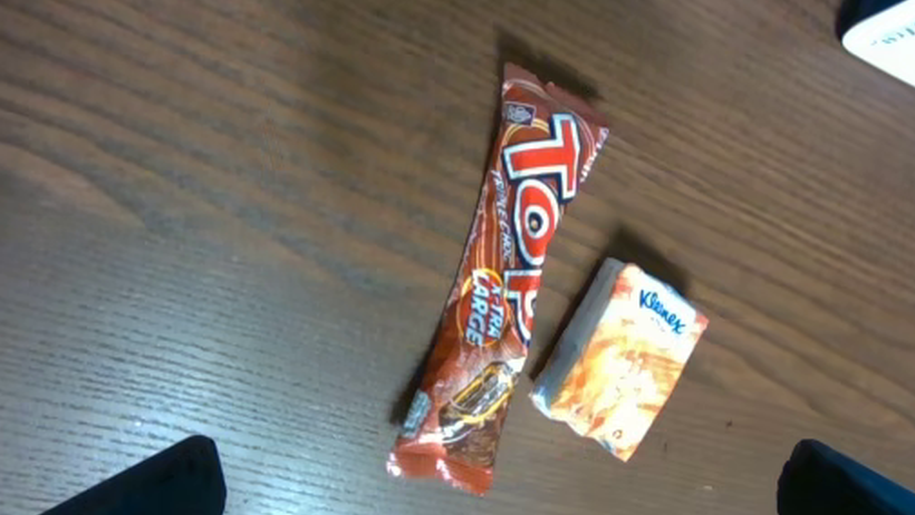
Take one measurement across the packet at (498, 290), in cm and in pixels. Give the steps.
Actual size ~ 16.9 cm
Opposite edges: (442, 480), (559, 89)
Apparent size = sqrt((559 - 442)**2 + (480 - 89)**2) = 408 px
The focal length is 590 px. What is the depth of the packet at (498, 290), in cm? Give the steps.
Depth = focal length * actual size / apparent size = 590 * 16.9 / 408 = 24.4 cm
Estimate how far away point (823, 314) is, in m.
0.318
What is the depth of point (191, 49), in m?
0.215
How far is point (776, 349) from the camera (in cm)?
31.2
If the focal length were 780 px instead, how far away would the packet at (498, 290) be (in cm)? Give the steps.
Depth = focal length * actual size / apparent size = 780 * 16.9 / 408 = 32.3 cm
